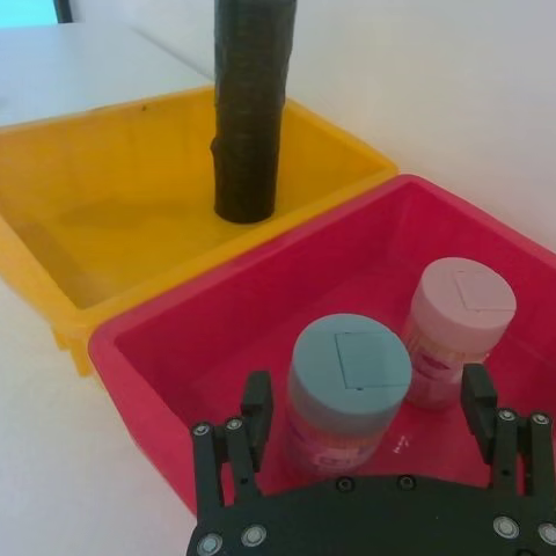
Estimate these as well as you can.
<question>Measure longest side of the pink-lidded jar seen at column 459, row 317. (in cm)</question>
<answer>8.5 cm</answer>
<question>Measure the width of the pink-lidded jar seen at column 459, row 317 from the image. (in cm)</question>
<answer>4.4 cm</answer>
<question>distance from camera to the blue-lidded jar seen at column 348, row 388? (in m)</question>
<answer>0.172 m</answer>
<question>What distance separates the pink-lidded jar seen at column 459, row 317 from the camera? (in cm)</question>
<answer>21.2 cm</answer>
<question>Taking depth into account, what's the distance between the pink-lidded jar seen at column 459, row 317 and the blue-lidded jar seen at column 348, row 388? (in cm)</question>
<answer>6.9 cm</answer>
